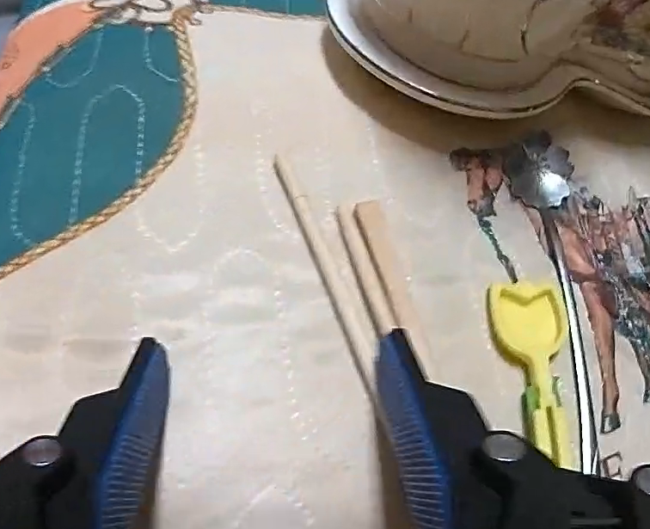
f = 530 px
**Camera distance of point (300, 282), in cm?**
14.5

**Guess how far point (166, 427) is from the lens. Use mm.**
119

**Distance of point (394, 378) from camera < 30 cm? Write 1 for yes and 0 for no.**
1

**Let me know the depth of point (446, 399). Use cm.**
9.7

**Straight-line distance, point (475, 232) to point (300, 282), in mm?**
59

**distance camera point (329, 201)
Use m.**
0.160

